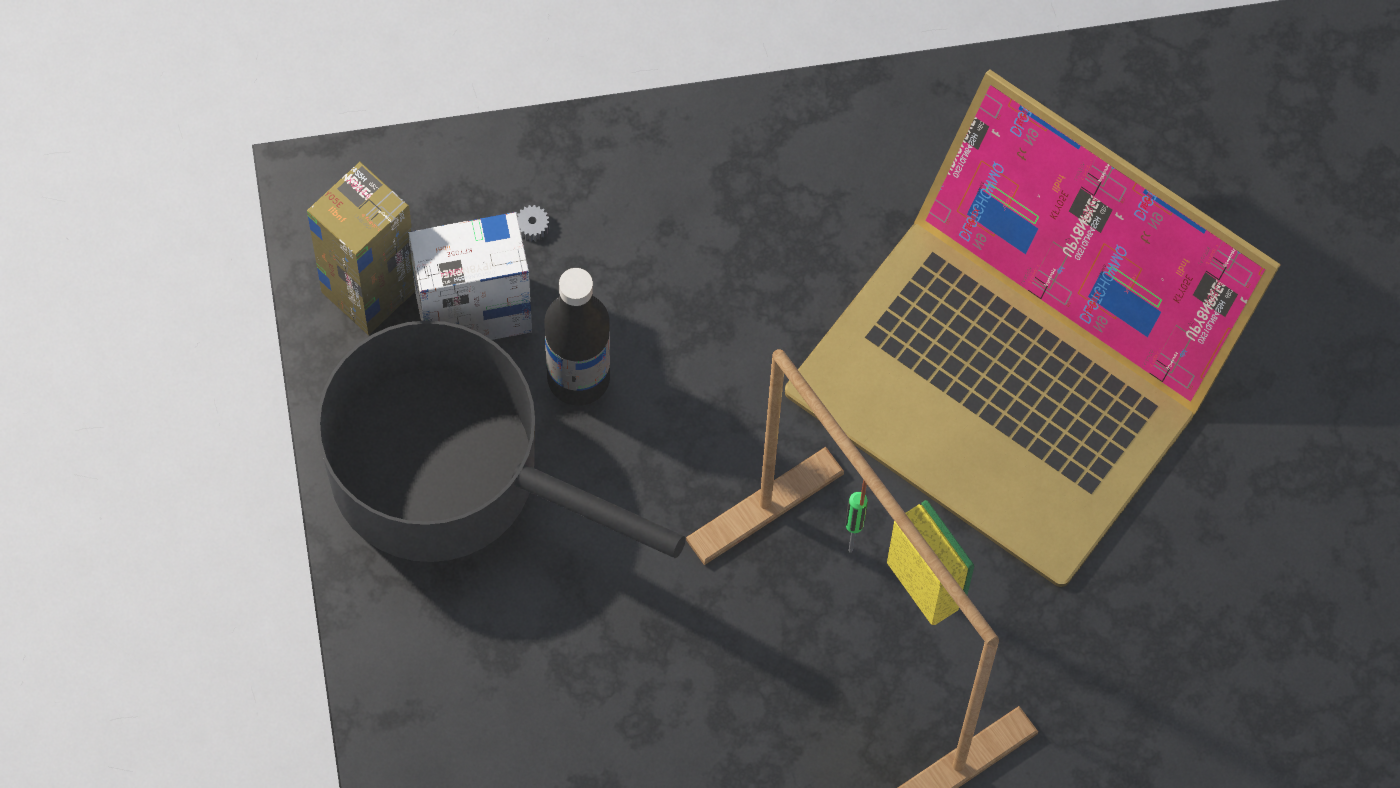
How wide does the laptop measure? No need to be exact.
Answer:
33 cm
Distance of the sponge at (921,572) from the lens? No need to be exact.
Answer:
356 cm
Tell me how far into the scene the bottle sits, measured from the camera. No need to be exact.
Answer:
384 cm
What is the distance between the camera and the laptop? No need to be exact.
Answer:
400 cm
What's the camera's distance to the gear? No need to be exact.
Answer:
403 cm
